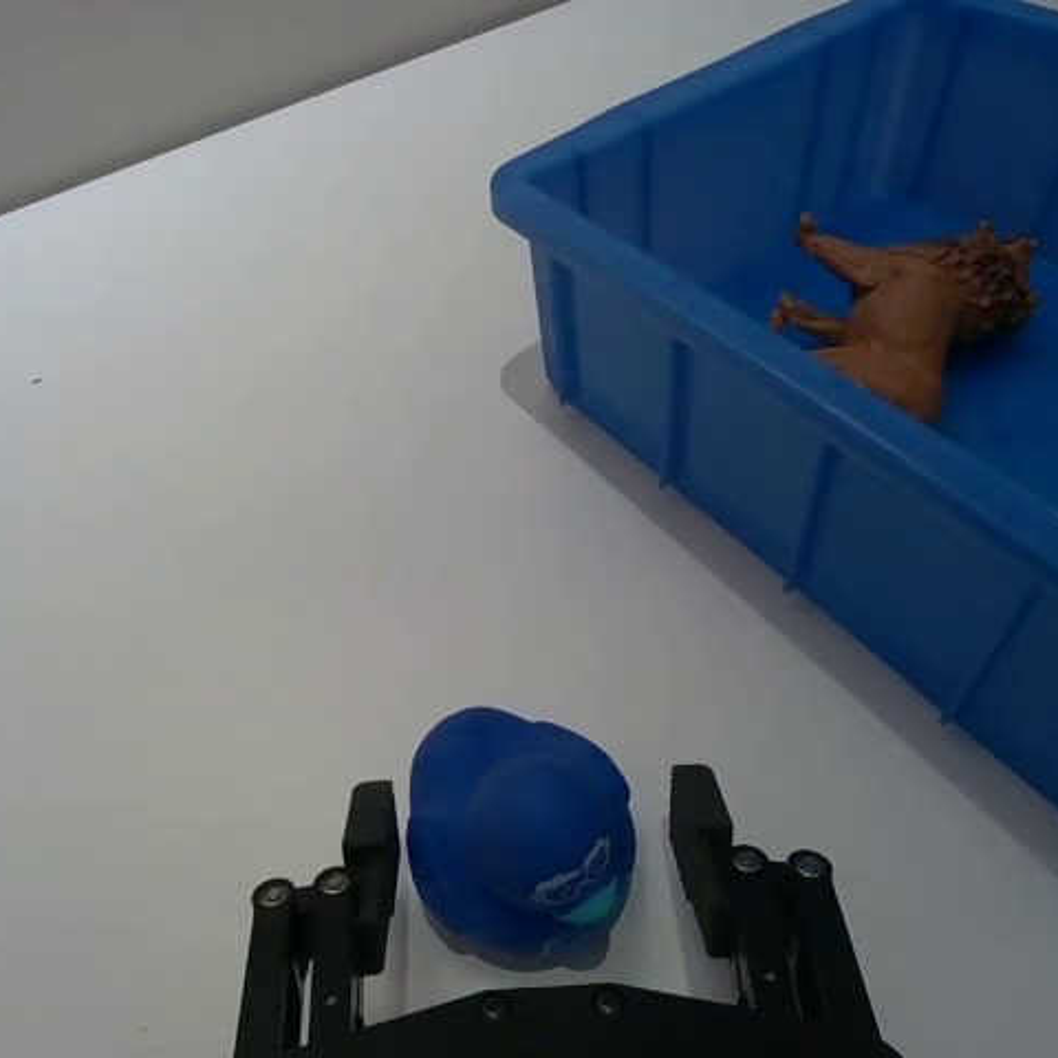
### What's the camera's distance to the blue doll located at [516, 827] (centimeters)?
15.0

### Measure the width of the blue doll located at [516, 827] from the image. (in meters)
0.046

